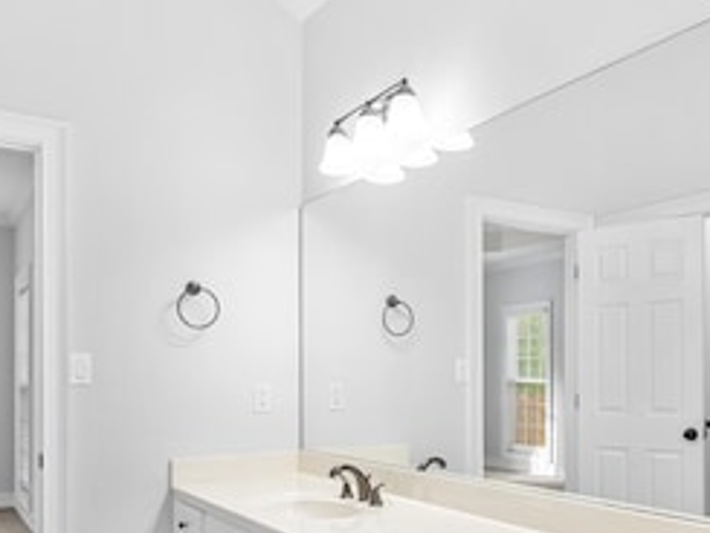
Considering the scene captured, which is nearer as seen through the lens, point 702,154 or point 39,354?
point 702,154

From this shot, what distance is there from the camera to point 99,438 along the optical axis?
9.18 ft

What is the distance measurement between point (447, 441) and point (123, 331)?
4.21 feet

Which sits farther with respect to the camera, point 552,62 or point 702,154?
point 552,62

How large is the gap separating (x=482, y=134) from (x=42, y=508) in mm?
1926

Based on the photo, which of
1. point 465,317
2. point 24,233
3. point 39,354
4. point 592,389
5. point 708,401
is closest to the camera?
point 708,401

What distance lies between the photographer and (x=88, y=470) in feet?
9.06

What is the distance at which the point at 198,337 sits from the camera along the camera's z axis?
9.91 feet

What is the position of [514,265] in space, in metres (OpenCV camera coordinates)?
(0.45, 0.01, 2.10)

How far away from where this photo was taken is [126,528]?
110 inches

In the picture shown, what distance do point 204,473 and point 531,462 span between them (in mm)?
1434

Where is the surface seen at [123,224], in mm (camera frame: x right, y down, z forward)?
(-812, -122, 2954)

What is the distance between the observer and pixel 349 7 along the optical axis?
3087 mm

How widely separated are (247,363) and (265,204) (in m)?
0.65

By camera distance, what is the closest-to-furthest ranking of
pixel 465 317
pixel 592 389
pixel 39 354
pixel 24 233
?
pixel 592 389, pixel 465 317, pixel 39 354, pixel 24 233

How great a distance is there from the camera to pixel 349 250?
2941 mm

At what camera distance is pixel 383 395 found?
268 cm

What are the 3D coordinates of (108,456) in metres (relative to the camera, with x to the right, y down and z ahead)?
(-0.86, 0.70, 2.80)

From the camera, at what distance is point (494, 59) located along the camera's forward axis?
2325 millimetres

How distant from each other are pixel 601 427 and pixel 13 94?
226cm

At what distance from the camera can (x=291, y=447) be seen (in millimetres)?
3108

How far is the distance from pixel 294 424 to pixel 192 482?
475 millimetres

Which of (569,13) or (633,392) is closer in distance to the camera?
(633,392)
